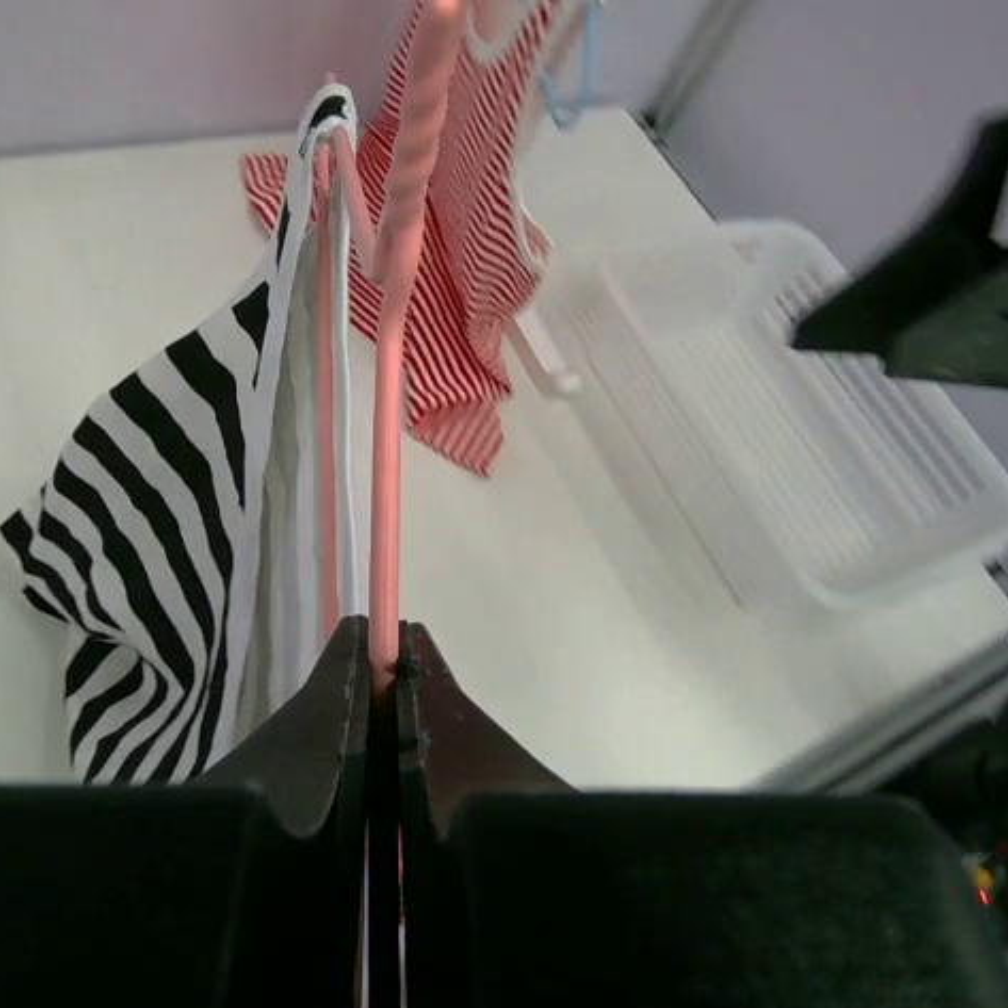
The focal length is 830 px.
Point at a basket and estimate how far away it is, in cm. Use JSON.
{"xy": [832, 480], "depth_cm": 76.8}
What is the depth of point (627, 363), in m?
0.69
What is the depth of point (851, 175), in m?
0.86
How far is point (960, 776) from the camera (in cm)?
54.7
